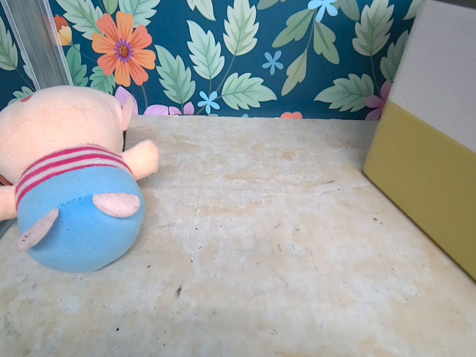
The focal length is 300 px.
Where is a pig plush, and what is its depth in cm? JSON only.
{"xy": [73, 196], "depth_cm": 19.4}
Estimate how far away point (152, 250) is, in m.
0.246
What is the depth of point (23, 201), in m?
0.199
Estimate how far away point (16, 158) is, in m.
0.220
